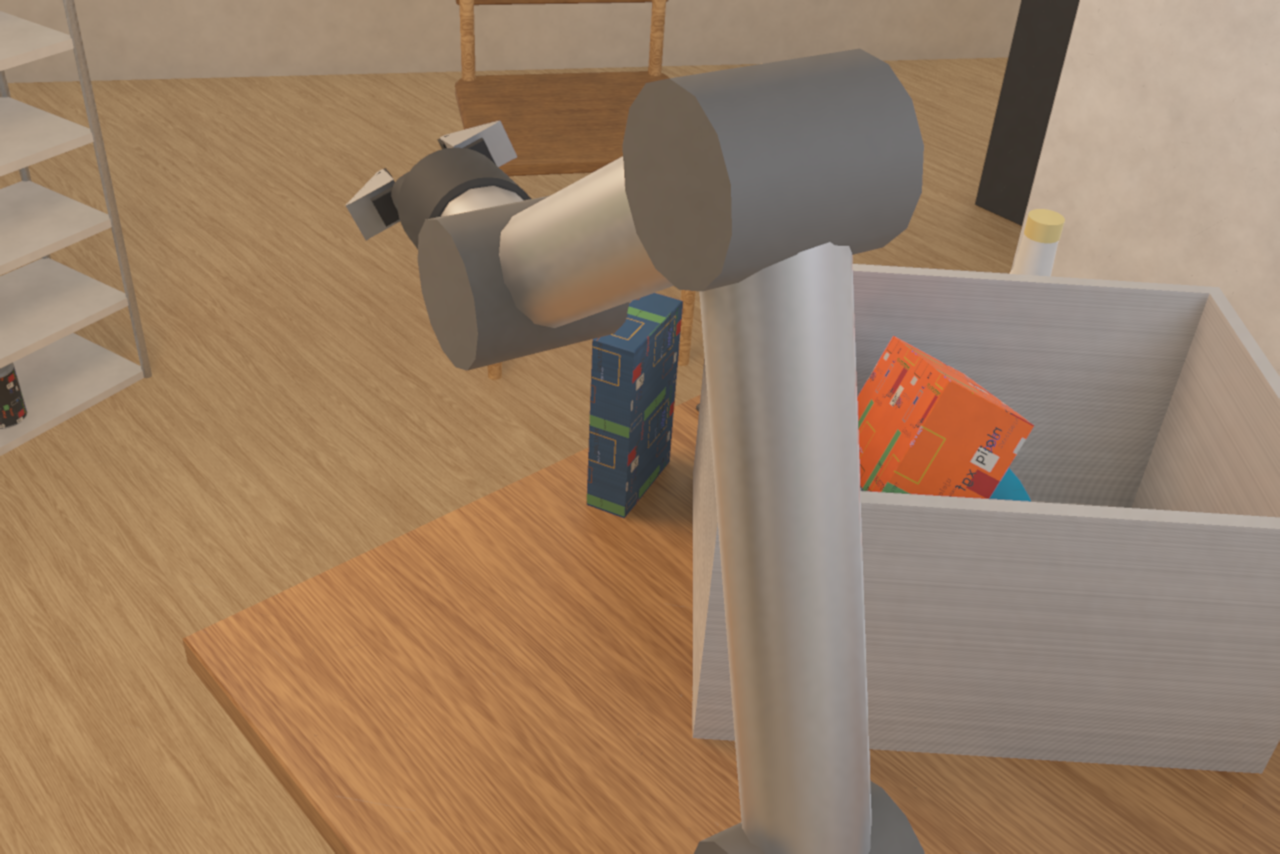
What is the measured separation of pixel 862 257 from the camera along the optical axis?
117.07 inches

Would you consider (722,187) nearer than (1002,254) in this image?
Yes

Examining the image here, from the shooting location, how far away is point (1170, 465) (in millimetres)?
1045

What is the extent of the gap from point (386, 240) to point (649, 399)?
2010 millimetres

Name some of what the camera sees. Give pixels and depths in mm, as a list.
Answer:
- box [932, 429]: 807 mm

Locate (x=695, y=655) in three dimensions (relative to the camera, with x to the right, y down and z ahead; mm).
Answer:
(40, 165, 916)

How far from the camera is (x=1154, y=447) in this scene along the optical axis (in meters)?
1.080

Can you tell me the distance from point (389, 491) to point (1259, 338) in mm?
1390

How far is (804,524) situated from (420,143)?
300.7 cm

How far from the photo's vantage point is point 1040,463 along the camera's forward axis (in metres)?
1.096

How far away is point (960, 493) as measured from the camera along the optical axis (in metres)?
0.817

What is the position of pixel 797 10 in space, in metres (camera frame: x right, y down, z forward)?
(0.486, -1.286, 3.910)

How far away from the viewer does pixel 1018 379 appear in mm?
1046

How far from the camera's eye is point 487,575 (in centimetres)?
100.9

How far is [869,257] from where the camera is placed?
2975mm

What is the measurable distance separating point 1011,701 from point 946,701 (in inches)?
1.71

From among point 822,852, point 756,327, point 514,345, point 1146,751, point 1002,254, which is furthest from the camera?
point 1002,254

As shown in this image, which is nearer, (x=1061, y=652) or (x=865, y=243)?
(x=865, y=243)
